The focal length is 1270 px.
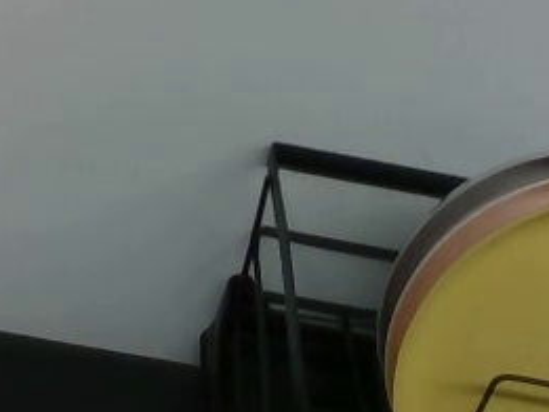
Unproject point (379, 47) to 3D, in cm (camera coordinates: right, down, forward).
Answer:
(5.7, -8.6, 69.1)

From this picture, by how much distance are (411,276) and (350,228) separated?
142 millimetres

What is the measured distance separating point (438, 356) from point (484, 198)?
0.082 metres

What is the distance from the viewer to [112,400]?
2.340ft

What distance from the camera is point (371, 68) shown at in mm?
697

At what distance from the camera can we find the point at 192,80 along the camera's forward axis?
694 millimetres

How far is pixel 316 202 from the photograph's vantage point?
2.458 feet

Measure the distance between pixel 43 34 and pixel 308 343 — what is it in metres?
0.244

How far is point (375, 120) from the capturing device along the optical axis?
713 millimetres

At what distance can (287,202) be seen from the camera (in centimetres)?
74.6

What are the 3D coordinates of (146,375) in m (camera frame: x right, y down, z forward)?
(-0.076, 0.100, 0.744)

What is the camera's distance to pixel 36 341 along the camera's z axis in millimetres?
749

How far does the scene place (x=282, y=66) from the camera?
0.693 meters

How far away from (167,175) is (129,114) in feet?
0.144

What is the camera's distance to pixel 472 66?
2.297 feet

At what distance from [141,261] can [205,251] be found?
38 millimetres

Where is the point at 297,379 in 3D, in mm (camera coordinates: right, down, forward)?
(10, 74, 539)

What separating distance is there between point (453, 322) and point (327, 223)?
151 mm
